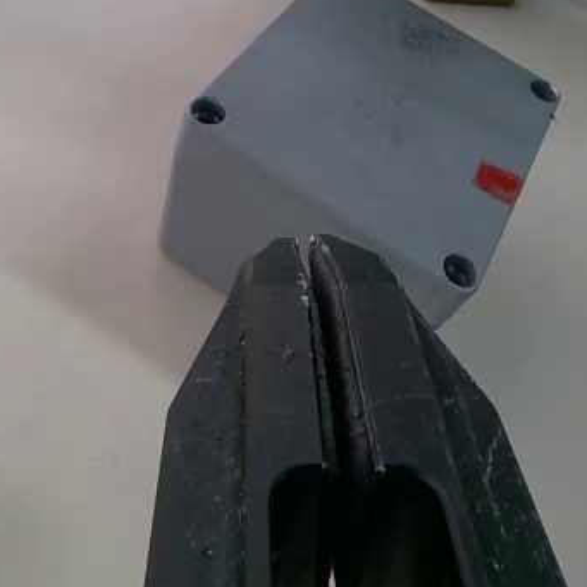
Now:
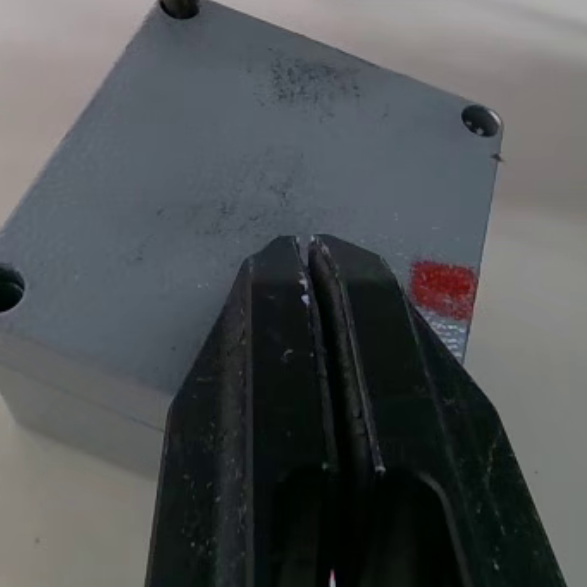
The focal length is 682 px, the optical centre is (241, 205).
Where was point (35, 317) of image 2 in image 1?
[230, 133]
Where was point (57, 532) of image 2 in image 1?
[179, 322]
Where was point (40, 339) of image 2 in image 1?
[232, 146]
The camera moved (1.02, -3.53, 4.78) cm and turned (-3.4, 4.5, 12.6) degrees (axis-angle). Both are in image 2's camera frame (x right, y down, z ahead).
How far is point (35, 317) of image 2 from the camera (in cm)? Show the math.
Same point in image 1: (230, 133)
Lens distortion: small
With the camera's turn undone = (230, 133) rotated by (3.4, -4.5, -12.6) degrees = (156, 102)
Parallax in y = 102 − 317 = -215 px
Pixels from centre = 102 − 205 = -103 px
Depth = (focal length × move down − pixels from centre × move ahead) ÷ parallax = (682 × (-3.53) − (-103) × 4.78) ÷ (-215) = (-2407.46 − (-492.34)) ÷ (-215) = -1915.12 ÷ (-215) = 8.9 cm
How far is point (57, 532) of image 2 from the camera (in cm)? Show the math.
Same point in image 1: (179, 322)
Lens distortion: small
With the camera's turn undone = (179, 322) rotated by (3.4, -4.5, -12.6) degrees = (148, 298)
Parallax in y = 298 − 532 = -234 px
Pixels from centre = 298 − 205 = 93 px
Depth = (focal length × move down − pixels from centre × move ahead) ÷ parallax = (682 × (-3.53) − 93 × 4.78) ÷ (-234) = (-2407.46 − 444.54) ÷ (-234) = -2852 ÷ (-234) = 12.2 cm
